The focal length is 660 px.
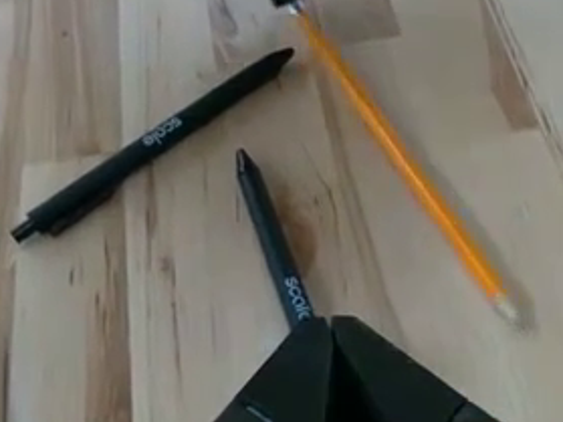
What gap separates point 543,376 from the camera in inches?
8.74

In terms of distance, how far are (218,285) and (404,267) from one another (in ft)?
0.231

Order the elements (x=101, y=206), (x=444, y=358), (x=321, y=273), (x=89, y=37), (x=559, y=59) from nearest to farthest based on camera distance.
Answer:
(x=444, y=358)
(x=321, y=273)
(x=101, y=206)
(x=559, y=59)
(x=89, y=37)

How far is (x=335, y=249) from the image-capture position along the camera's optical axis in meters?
0.252

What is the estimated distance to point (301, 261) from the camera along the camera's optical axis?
250 mm

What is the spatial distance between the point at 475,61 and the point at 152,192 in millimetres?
155

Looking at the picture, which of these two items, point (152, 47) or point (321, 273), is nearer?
point (321, 273)

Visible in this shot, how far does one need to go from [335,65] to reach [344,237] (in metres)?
0.087

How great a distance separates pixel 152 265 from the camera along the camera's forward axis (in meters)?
0.253

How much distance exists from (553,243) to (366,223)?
0.071 metres

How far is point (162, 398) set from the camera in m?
0.226

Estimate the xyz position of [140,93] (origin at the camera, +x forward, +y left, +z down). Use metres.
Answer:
(0.298, 0.064, -0.053)

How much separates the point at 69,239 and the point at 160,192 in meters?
0.041

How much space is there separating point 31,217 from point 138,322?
63 mm

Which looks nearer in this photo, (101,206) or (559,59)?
(101,206)

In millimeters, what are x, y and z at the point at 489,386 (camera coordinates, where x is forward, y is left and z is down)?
(221, -71, 60)

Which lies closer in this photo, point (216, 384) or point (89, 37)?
point (216, 384)

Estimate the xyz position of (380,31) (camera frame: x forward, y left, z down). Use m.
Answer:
(0.310, -0.046, -0.084)

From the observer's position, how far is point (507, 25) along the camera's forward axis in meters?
0.307

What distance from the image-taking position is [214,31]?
1.037 ft

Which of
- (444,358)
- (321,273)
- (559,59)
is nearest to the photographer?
(444,358)

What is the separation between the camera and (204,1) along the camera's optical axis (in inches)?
12.89

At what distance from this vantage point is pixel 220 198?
267 millimetres
